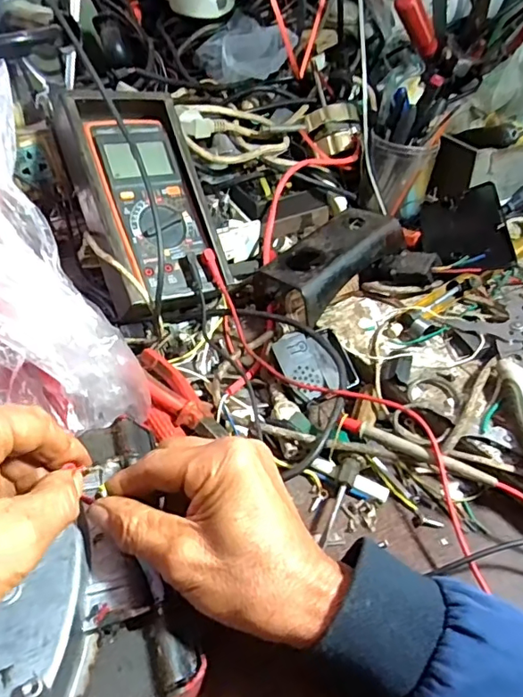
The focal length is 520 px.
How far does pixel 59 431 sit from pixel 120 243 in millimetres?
239

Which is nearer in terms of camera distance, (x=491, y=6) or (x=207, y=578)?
(x=207, y=578)

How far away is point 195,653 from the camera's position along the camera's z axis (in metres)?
0.257

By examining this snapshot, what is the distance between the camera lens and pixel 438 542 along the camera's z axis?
0.346m

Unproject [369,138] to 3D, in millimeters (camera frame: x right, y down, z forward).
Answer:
(129, -250, 623)

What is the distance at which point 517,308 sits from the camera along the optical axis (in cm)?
44.8

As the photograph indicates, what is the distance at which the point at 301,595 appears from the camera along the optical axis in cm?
24.0

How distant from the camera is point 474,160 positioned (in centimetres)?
60.4

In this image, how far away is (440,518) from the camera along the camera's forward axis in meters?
0.355

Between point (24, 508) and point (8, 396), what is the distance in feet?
0.425

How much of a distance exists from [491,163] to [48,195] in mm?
488

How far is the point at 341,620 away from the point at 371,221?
394 mm

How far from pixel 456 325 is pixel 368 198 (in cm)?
25.4

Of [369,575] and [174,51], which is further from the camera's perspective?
[174,51]

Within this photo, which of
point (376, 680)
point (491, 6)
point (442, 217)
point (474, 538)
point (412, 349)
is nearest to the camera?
point (376, 680)

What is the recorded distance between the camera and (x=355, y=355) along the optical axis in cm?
43.8

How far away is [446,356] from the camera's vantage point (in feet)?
1.439

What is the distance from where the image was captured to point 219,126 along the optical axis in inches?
24.43

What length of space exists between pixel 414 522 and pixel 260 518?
0.158m

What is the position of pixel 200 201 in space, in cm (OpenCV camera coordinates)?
(-5.8, -14.0, 50.0)

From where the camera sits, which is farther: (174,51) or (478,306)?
(174,51)

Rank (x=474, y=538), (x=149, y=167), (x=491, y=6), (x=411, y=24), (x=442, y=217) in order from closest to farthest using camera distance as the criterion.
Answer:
(x=474, y=538), (x=149, y=167), (x=442, y=217), (x=411, y=24), (x=491, y=6)

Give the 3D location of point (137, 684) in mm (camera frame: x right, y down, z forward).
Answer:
(-58, 159, 247)
